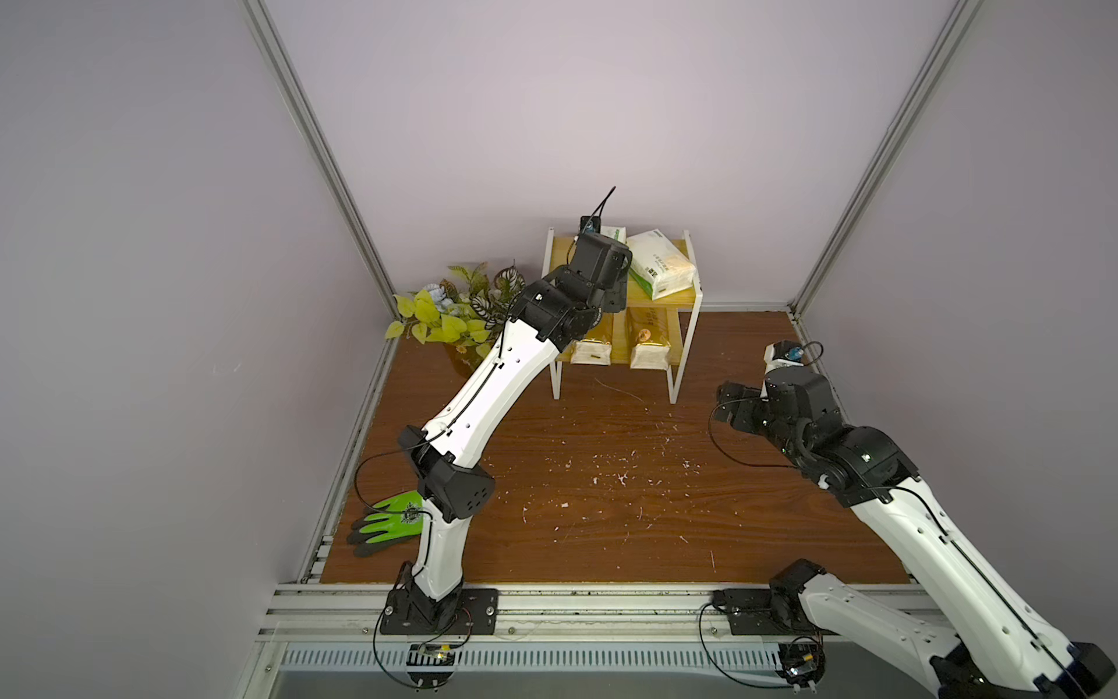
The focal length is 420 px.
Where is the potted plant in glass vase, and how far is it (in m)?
(457, 310), 0.937 m
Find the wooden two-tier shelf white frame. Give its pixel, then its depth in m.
(655, 334), 0.846 m
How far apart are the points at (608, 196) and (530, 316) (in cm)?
18.6
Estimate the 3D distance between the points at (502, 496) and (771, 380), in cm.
60.5
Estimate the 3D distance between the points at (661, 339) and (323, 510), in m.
0.818
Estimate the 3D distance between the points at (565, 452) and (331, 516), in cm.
52.5
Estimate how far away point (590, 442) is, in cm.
96.4
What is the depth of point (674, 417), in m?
1.009
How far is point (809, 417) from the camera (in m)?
0.493
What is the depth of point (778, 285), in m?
1.207
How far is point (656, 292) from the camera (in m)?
0.764
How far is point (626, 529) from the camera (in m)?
0.845
